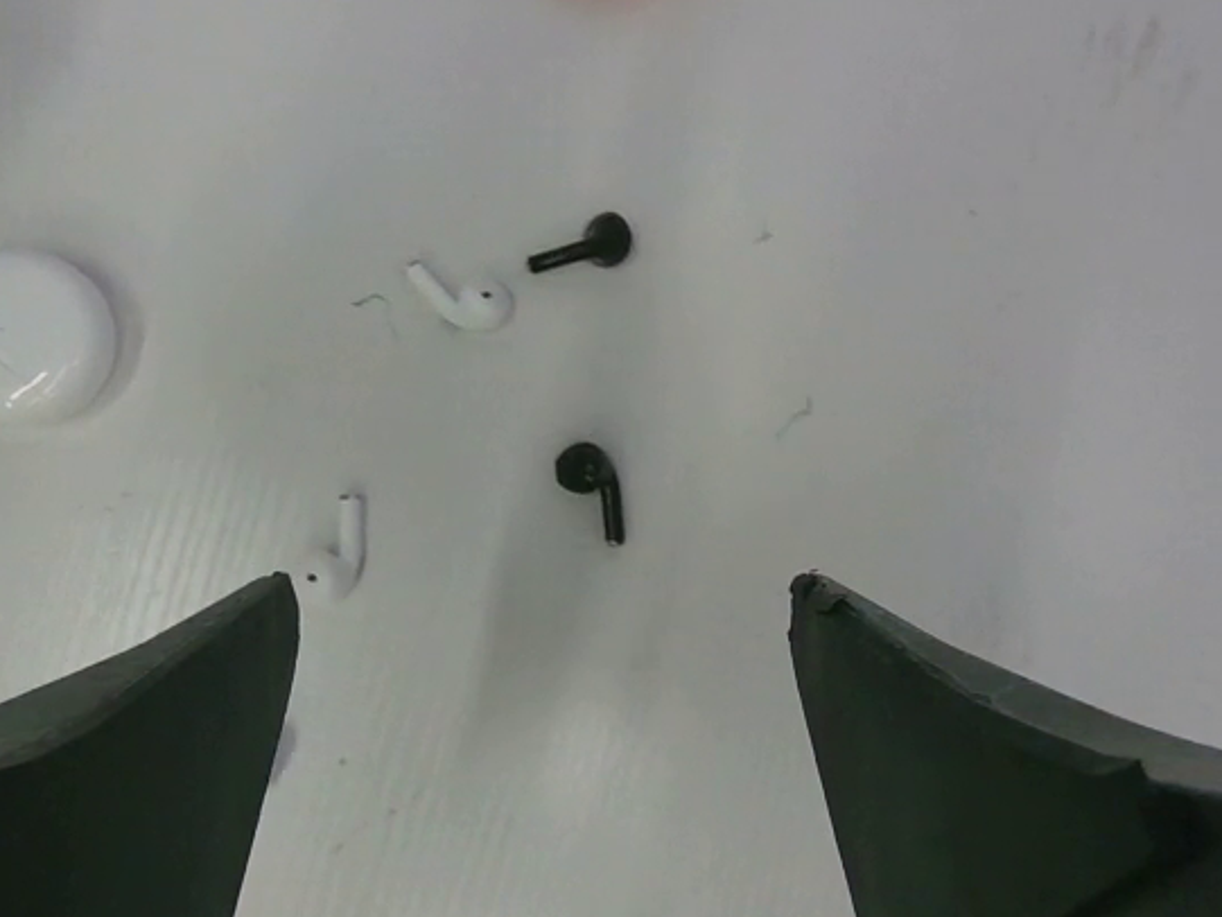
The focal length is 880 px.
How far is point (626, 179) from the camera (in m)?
0.28
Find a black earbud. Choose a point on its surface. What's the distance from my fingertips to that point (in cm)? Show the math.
Where the fingertips would meet: at (542, 593), depth ≈ 14.9 cm
Black earbud: at (586, 468), depth ≈ 25.9 cm
Forward = object depth - fingertip depth = 25.9 - 14.9 = 11.0 cm
Right of the fingertips ≈ 1.1 cm
Down from the fingertips ≈ -2.4 cm
Straight-line distance = √(forward² + right² + down²) = √(11.0² + 1.1² + (-2.4)²) = 11.3 cm
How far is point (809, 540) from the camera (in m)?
0.27
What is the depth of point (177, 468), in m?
0.26
